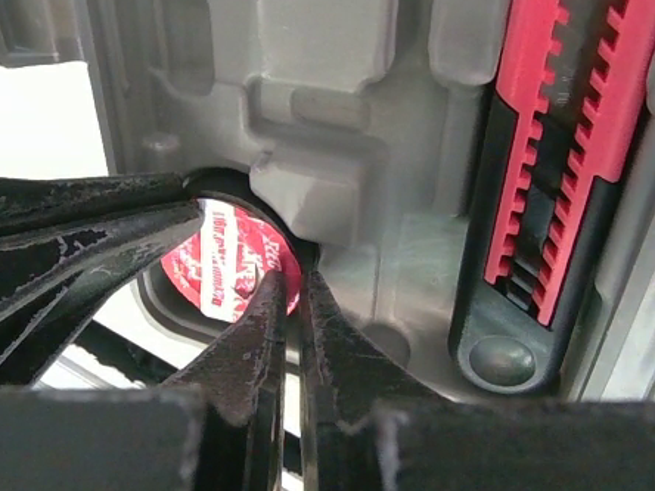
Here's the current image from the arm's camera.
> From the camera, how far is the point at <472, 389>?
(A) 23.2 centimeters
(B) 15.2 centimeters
B
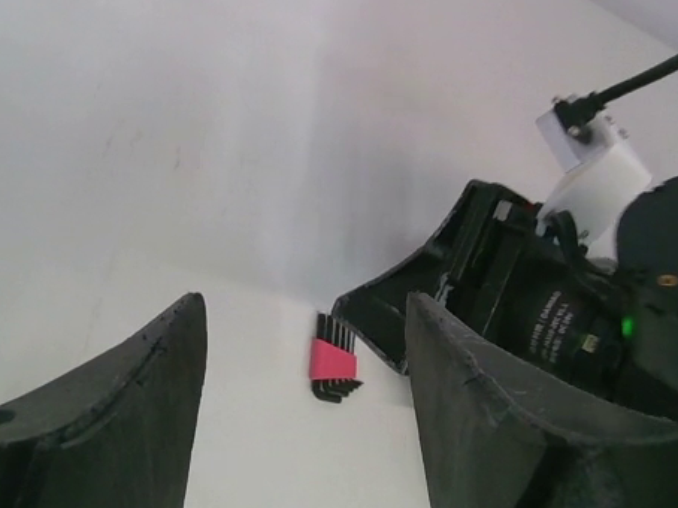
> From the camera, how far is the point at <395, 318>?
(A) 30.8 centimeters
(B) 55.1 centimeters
A
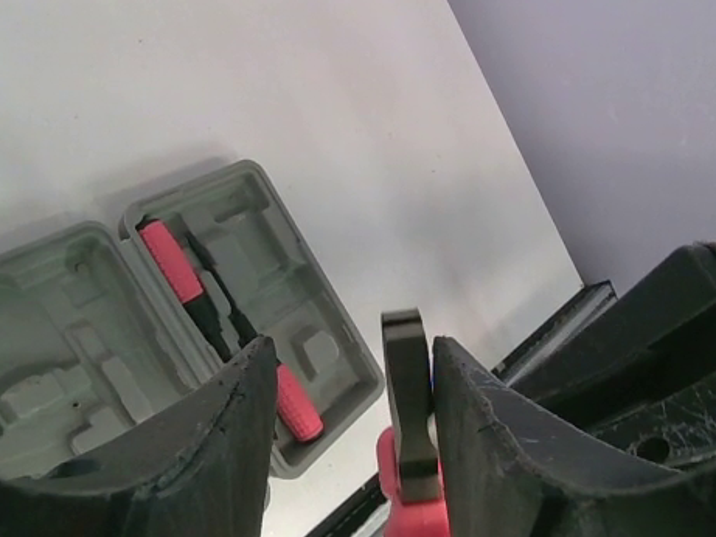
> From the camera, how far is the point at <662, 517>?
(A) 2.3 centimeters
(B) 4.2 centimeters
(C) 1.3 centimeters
B
